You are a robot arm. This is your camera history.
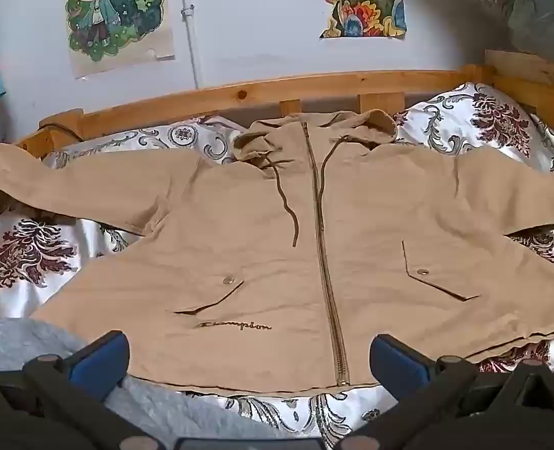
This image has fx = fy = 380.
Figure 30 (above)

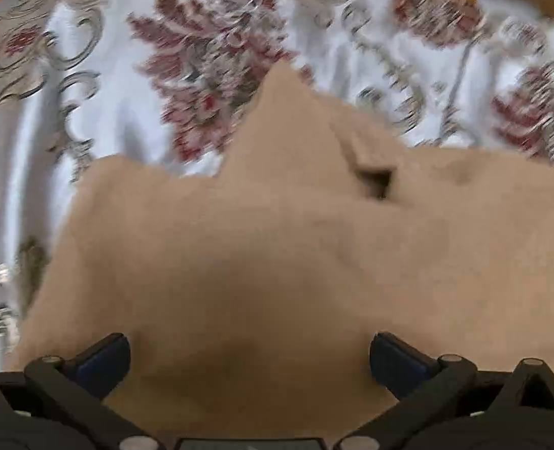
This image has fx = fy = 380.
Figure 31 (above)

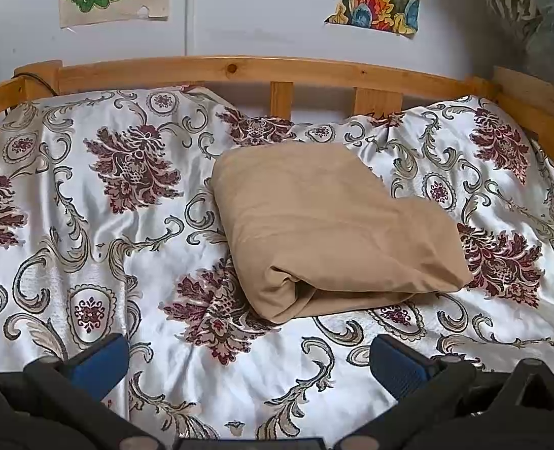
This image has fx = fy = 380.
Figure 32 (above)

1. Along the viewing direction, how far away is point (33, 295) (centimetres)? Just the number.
31.0
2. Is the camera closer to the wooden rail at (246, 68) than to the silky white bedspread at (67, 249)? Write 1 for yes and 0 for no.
0
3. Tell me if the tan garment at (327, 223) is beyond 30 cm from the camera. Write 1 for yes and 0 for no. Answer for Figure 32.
1
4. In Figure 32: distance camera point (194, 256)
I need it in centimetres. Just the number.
46.7
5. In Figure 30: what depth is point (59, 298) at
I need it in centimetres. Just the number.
34.6
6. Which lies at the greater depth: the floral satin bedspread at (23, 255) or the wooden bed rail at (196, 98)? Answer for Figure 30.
wooden bed rail
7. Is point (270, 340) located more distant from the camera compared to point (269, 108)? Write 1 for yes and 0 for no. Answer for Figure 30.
0
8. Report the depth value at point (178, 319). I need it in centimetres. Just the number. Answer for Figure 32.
37.0
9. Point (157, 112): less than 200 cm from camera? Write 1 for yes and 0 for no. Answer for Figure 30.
1
